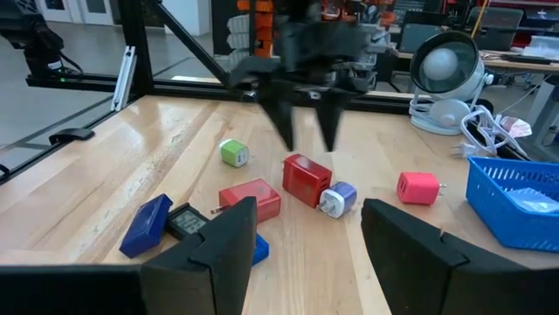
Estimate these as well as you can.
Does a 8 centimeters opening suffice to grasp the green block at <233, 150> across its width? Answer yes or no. Yes
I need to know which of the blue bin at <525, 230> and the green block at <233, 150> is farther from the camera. Probably the green block.
